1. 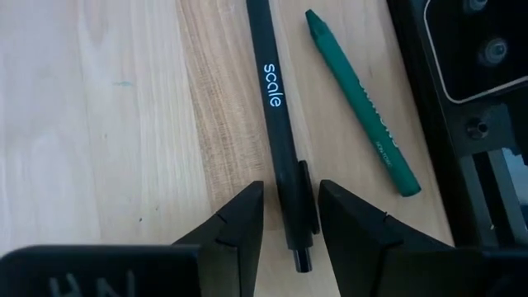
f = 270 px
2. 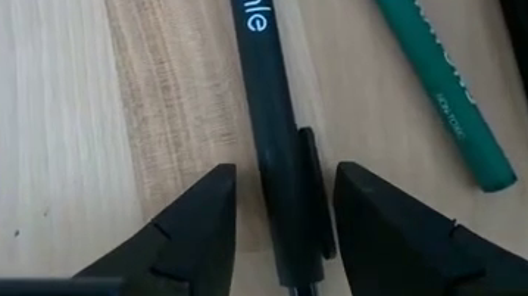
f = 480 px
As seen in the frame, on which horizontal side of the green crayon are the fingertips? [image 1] Left.
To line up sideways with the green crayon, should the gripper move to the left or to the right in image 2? Right.
